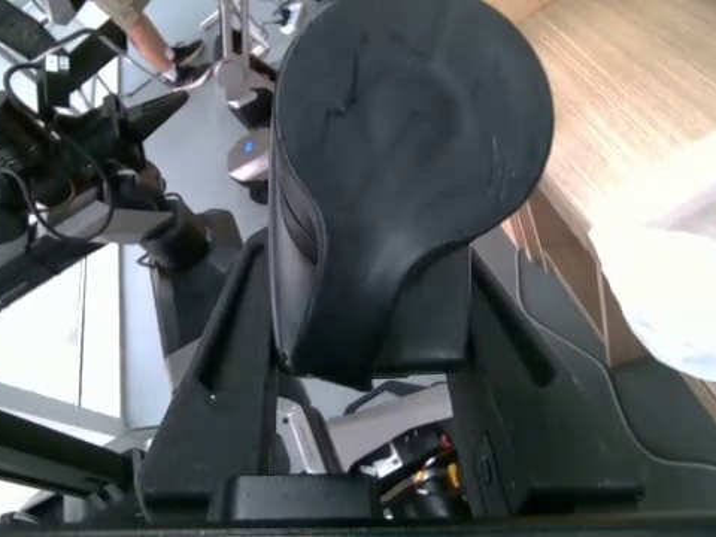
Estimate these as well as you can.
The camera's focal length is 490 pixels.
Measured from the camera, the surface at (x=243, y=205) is 75.6 inches away.
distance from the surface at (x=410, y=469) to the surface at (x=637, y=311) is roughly 27.7 inches
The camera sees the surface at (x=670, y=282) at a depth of 16.8 inches.
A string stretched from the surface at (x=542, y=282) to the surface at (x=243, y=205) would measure 45.8 inches.
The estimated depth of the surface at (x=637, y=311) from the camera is 17.1 inches.
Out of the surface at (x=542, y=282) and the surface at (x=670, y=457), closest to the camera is the surface at (x=670, y=457).
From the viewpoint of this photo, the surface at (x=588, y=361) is 44.4 inches away.
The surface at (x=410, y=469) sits 40.0 inches from the camera.
